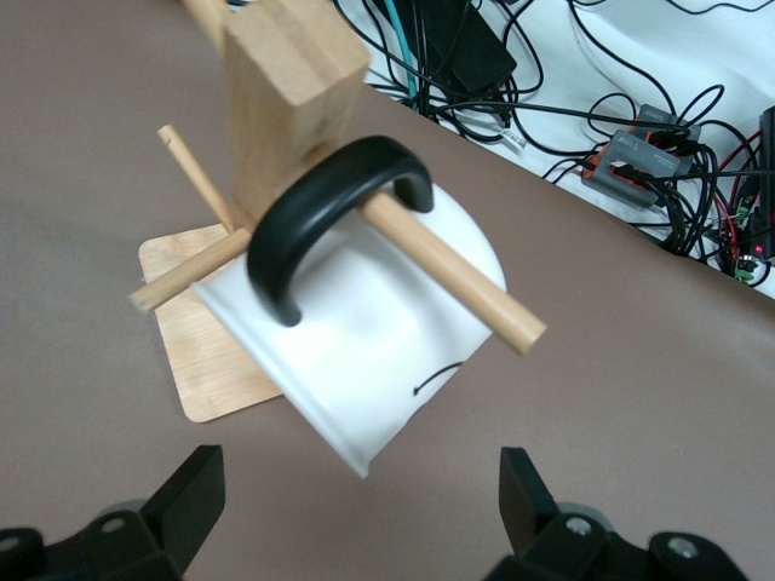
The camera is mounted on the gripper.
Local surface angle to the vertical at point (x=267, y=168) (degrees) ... 1
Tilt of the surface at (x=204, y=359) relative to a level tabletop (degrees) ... 0
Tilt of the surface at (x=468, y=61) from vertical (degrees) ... 80
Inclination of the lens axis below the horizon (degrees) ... 69
